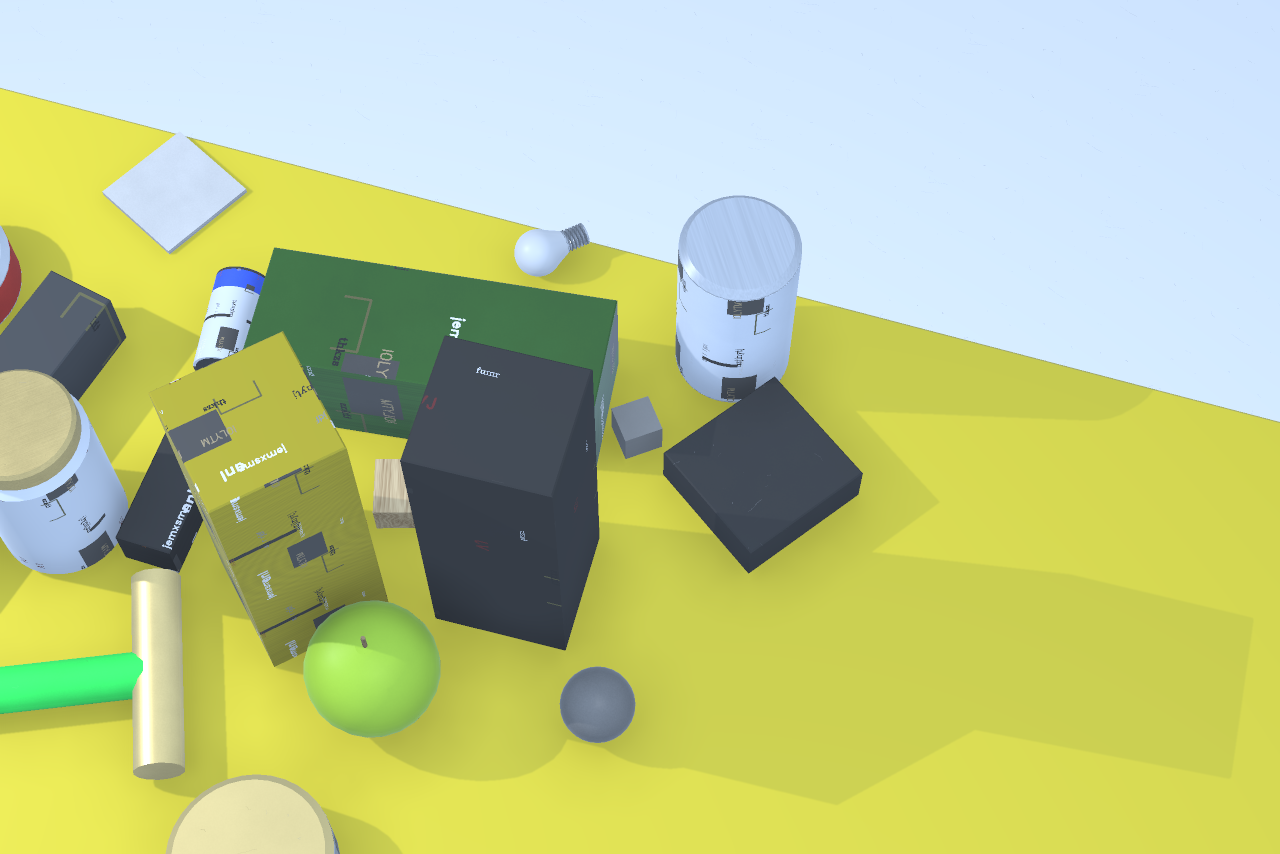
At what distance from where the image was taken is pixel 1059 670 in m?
1.14

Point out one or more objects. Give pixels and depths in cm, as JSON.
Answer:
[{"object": "battery", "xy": [228, 314], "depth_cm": 120.9}, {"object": "cube", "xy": [636, 427], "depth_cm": 118.8}]

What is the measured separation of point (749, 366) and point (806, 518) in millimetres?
91

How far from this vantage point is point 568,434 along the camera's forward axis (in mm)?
992

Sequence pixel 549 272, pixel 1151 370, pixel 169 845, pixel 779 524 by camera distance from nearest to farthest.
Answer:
1. pixel 169 845
2. pixel 779 524
3. pixel 549 272
4. pixel 1151 370

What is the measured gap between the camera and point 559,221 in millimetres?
2389

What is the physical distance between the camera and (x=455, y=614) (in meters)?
1.14

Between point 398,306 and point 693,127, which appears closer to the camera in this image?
point 398,306

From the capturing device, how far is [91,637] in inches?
45.41

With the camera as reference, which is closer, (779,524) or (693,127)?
(779,524)

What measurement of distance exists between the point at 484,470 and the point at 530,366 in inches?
2.31

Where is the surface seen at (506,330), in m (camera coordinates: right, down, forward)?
(-0.073, -0.053, 1.159)

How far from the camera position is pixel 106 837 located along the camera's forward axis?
1102 mm

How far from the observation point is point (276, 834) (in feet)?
3.50

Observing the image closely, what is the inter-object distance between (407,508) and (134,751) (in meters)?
0.19

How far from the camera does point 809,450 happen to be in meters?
1.17

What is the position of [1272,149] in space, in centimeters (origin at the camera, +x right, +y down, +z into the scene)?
(72.7, -31.9, 243.4)

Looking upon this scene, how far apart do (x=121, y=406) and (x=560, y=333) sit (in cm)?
26.5
